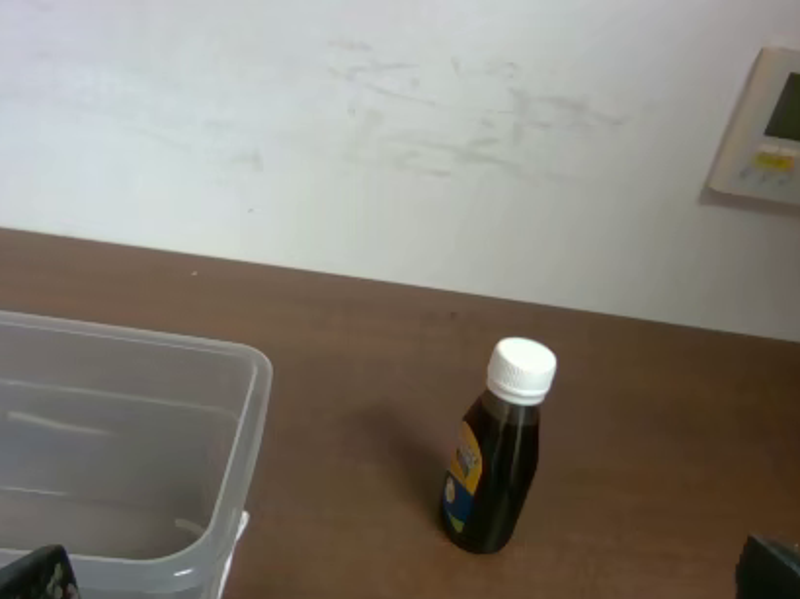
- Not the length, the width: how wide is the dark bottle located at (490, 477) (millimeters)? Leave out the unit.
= 38
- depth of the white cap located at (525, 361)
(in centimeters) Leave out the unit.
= 29.4
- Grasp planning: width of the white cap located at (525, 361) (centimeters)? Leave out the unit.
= 2.9
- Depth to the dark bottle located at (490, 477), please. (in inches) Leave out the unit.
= 12.3
